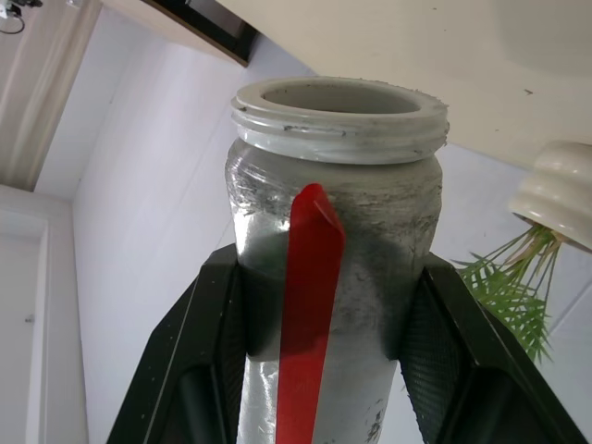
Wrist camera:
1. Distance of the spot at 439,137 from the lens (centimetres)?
6.7
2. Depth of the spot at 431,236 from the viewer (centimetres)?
7.3
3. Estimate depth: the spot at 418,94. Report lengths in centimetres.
8.0
